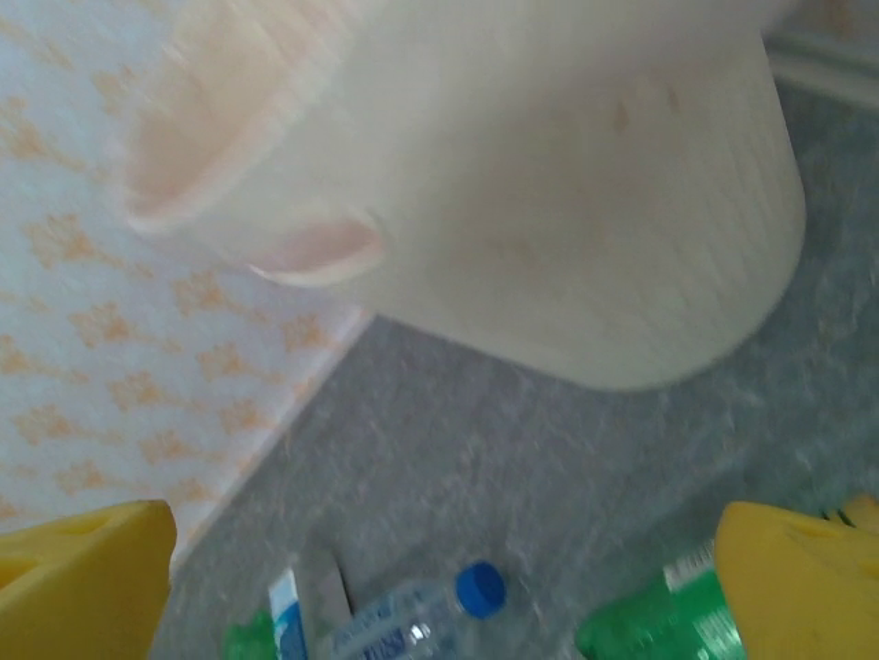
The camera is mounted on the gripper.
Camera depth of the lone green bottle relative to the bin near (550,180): farther.
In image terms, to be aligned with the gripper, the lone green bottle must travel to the left.
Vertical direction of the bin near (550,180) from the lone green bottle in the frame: up
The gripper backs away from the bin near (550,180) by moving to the left.
